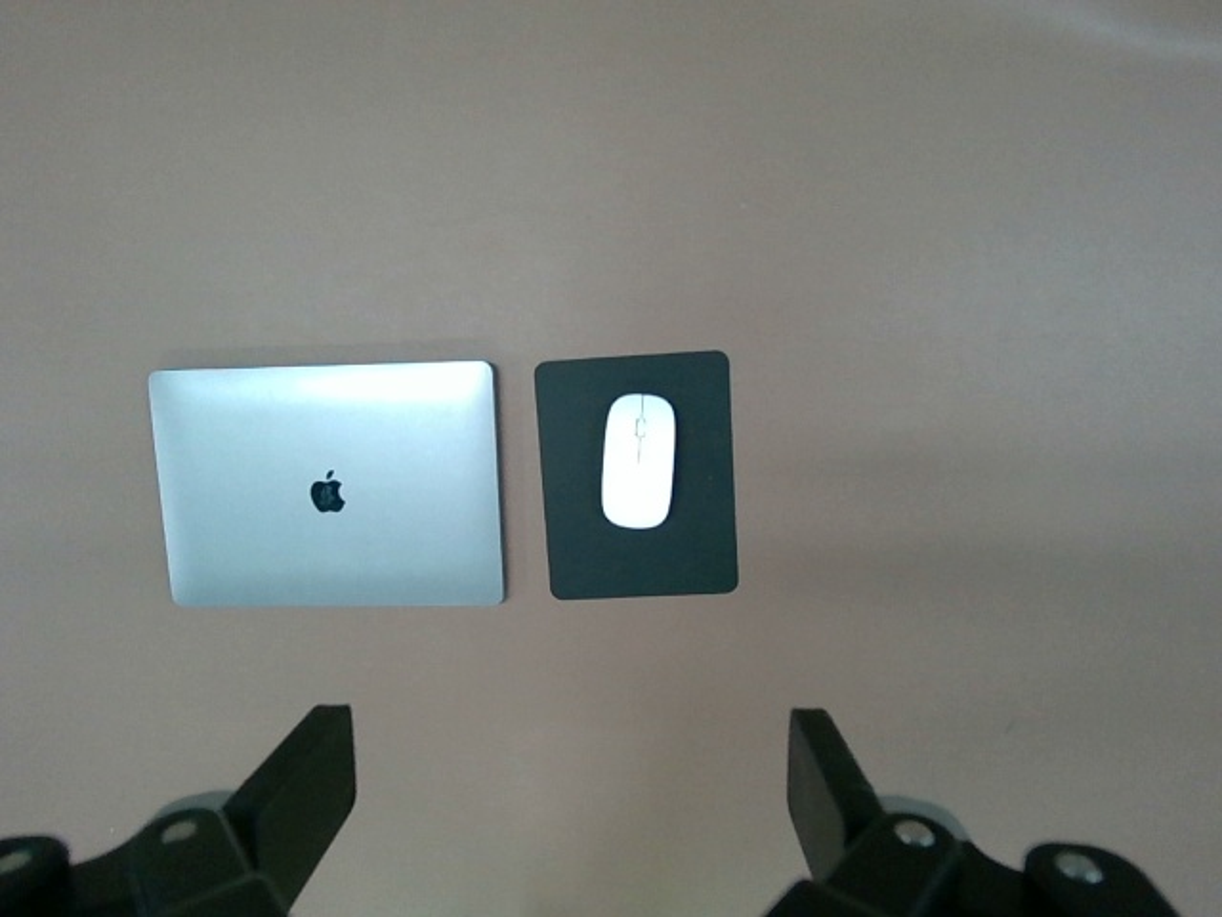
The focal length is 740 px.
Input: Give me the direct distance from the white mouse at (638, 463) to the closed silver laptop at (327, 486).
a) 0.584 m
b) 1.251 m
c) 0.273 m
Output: c
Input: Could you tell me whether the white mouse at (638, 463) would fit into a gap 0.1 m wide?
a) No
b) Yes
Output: b
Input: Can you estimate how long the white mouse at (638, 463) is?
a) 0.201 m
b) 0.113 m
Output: b
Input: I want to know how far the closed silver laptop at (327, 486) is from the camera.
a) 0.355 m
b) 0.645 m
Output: b
